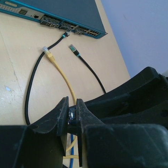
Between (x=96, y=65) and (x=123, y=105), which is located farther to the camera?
(x=96, y=65)

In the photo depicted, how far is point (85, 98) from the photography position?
417 millimetres

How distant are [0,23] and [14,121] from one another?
0.20 m

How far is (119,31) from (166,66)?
0.972 ft

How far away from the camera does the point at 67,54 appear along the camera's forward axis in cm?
41.2

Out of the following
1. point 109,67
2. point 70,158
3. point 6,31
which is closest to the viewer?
point 6,31

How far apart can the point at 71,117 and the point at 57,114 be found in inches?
1.36

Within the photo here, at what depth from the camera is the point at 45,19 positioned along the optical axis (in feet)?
1.17

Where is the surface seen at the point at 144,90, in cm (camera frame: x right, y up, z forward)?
(6.8, -0.8, 15.9)

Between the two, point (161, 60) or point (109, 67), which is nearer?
point (109, 67)

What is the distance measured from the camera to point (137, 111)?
0.17m

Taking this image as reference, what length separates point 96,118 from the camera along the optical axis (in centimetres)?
9.0

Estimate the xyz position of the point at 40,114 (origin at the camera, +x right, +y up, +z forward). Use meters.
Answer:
(-0.093, -0.066, 0.289)

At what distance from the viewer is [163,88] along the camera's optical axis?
0.15 meters

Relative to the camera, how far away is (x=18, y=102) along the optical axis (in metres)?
0.26

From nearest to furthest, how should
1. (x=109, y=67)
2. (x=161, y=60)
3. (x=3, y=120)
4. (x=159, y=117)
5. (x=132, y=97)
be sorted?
(x=159, y=117)
(x=132, y=97)
(x=3, y=120)
(x=109, y=67)
(x=161, y=60)

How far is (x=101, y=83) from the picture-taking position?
497 mm

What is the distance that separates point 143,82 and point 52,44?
29.2 centimetres

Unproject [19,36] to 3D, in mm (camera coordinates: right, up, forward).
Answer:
(-147, 108, 307)

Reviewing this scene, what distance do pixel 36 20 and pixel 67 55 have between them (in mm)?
124

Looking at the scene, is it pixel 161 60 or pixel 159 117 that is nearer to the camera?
pixel 159 117

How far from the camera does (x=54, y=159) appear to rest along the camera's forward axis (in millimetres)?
69

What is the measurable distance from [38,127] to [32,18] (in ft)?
1.13
